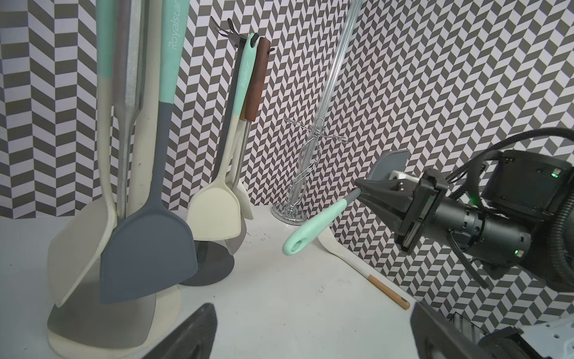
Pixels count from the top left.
What advance is still needed to bring the fingertips level with the spatula at pixel <148, 256>? Answer in mm. A rough figure will do. Digits only.
118
In this wrist-cam shot, is the spatula at pixel <148, 256> on the left or the right side of the fingers?
left
